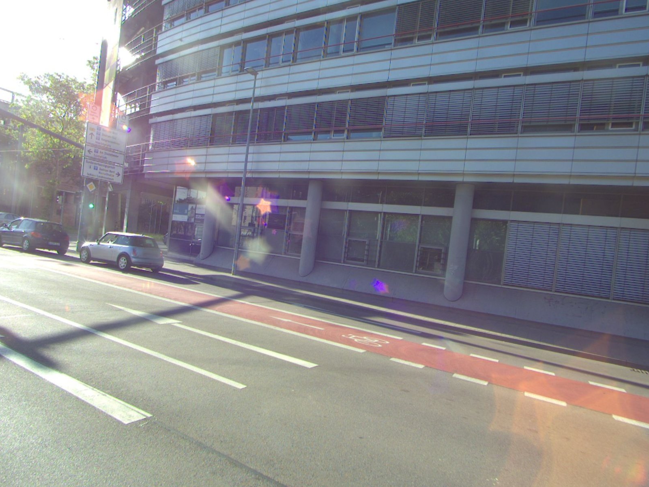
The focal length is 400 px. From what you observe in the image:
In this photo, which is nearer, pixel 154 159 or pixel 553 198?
pixel 553 198

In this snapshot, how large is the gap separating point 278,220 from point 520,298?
14623 millimetres

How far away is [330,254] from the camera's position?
17.2 m

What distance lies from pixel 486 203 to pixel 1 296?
14.1 meters

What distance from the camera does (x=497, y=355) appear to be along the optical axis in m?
8.60

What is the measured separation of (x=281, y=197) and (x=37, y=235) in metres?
10.9

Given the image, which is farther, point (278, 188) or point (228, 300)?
point (278, 188)

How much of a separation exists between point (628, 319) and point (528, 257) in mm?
3106

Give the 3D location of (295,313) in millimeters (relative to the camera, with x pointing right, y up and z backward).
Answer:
(-757, -1749, -10365)

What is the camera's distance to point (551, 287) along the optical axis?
526 inches

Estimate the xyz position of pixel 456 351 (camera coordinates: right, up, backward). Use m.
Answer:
(2.71, -2.14, -8.32)

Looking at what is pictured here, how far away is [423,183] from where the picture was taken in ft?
48.4

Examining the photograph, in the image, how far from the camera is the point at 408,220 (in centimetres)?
1591

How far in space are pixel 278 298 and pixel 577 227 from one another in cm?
979

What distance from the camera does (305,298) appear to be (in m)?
13.6

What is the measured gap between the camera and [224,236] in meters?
20.7

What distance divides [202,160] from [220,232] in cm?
353

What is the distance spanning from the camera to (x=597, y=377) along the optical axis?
7782mm

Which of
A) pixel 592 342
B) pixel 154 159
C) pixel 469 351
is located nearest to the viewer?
pixel 469 351

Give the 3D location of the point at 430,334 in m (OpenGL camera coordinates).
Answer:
(2.62, -2.19, -10.09)

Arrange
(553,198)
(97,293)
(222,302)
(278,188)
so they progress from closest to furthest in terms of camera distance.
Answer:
(97,293), (222,302), (553,198), (278,188)

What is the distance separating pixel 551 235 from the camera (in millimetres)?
13468

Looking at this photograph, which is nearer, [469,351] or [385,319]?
[469,351]
